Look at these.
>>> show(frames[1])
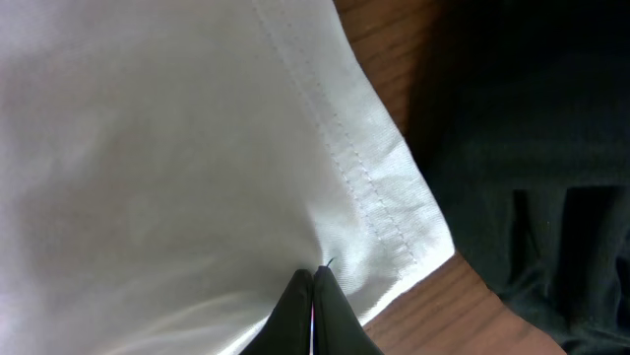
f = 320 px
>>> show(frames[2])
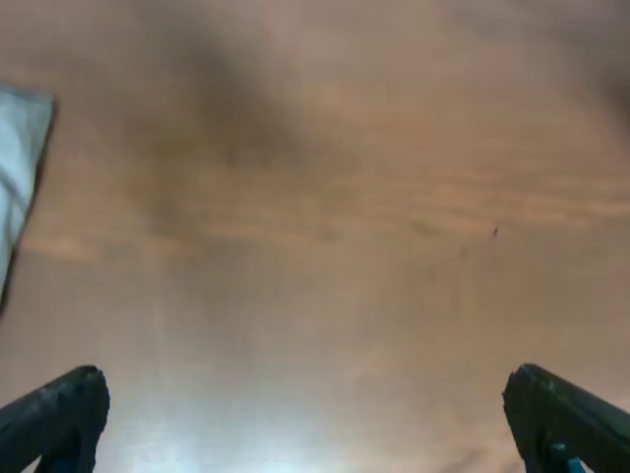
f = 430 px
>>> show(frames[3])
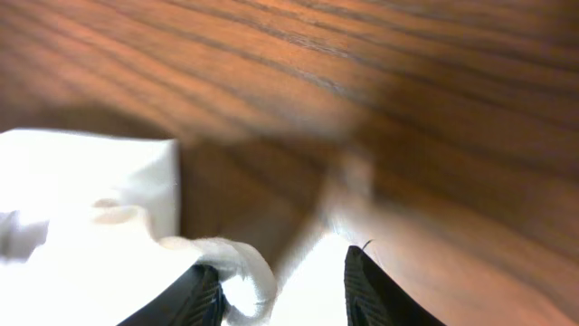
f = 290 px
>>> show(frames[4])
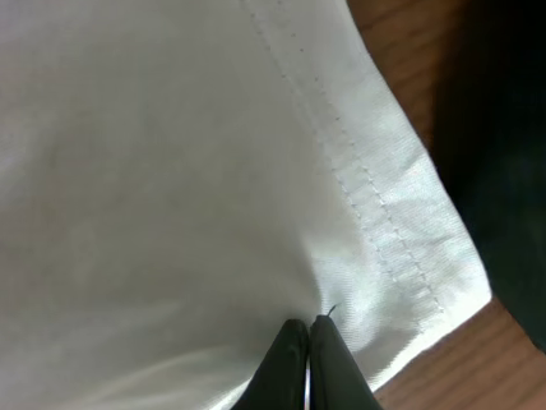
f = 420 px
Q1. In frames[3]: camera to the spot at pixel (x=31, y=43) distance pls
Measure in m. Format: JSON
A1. {"value_m": 0.159}

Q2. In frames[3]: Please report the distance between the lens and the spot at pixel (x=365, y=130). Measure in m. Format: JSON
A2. {"value_m": 0.109}

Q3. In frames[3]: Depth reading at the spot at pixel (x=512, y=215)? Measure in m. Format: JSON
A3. {"value_m": 0.098}

